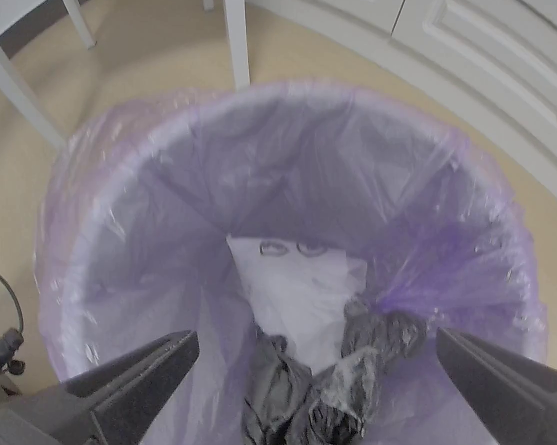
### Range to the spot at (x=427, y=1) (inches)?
It's roughly 11.8 inches from the lens.

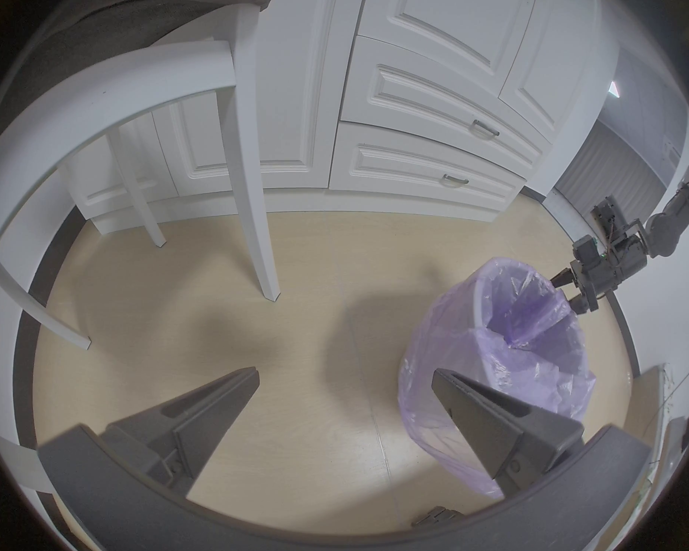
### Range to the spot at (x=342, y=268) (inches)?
It's roughly 18.0 inches from the lens.

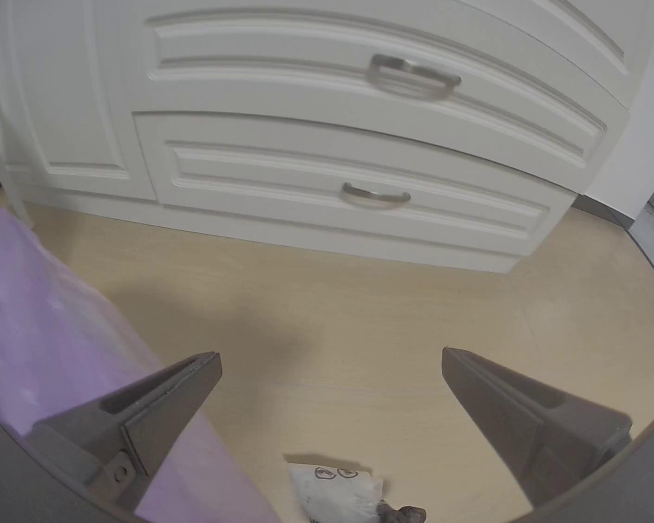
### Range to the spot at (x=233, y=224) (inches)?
It's roughly 17.4 inches from the lens.

